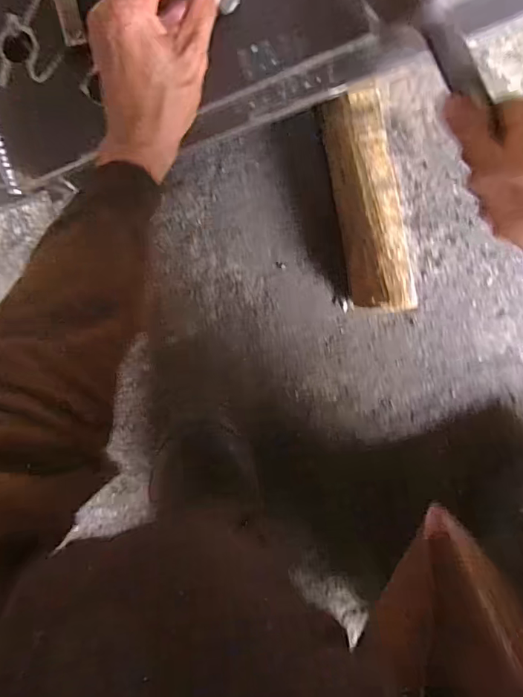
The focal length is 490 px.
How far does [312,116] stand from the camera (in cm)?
47.9

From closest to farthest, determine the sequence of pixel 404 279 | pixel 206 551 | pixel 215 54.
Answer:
pixel 215 54, pixel 404 279, pixel 206 551

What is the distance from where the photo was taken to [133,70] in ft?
0.988

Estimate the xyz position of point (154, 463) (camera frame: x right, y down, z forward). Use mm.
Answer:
(-115, 122, 526)

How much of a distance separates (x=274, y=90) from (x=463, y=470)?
1.337ft

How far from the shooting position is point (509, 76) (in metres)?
0.495

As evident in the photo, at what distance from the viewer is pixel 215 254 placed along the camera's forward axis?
1.653ft

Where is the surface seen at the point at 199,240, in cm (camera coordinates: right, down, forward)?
(-6.5, -11.2, 50.1)

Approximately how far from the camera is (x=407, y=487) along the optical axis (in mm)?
534

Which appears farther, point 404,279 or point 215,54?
point 404,279

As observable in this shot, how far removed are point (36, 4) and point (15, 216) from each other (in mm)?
200

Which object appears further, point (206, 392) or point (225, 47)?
point (206, 392)

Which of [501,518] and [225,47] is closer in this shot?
[225,47]

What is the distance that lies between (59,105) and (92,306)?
0.669 ft

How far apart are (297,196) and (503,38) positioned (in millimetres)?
258

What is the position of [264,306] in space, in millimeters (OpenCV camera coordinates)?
(2, -45, 516)

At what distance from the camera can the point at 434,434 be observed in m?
0.538

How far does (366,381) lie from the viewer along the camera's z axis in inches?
20.98

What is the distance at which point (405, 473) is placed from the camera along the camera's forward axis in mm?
536

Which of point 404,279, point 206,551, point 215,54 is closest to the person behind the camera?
point 215,54

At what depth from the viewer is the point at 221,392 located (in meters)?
0.524

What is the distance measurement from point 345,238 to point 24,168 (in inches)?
11.91

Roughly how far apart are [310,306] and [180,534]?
0.272 meters
